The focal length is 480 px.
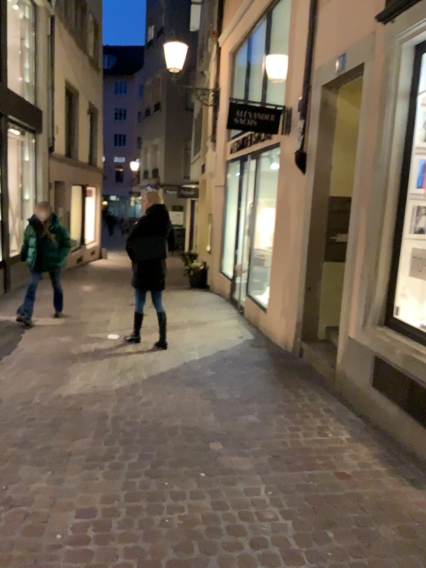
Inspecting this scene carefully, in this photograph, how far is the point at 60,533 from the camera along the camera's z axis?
83.8 inches

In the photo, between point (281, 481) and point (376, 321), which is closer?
point (281, 481)

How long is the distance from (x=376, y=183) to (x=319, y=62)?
5.89 ft

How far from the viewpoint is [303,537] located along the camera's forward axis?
2142mm

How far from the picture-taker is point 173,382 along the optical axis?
4.24 m

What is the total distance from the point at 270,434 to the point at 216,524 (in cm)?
107

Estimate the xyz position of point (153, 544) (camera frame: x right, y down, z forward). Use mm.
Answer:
(-257, 1118, 2079)

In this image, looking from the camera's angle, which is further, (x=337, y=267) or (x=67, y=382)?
(x=337, y=267)

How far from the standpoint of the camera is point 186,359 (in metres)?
4.94

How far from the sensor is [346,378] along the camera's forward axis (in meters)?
3.89

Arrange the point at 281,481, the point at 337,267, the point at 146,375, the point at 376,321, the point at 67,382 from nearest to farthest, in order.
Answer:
the point at 281,481 → the point at 376,321 → the point at 67,382 → the point at 146,375 → the point at 337,267

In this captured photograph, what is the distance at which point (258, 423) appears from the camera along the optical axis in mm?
3410

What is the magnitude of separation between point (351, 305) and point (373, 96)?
5.26 ft

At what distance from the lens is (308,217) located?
16.2 ft

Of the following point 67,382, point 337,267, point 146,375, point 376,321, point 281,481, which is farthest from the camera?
point 337,267

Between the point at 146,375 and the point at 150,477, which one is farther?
the point at 146,375

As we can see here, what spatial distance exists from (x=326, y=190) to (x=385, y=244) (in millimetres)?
1493

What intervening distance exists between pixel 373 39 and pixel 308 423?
282 cm

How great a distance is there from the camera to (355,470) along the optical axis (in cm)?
276

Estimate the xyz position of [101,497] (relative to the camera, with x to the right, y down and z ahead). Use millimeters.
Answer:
(-557, 1063, 2413)

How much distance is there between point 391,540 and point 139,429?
1680 mm

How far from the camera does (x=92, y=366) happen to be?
14.9 ft

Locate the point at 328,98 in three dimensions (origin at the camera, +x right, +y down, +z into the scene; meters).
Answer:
(1.12, -1.80, 4.65)
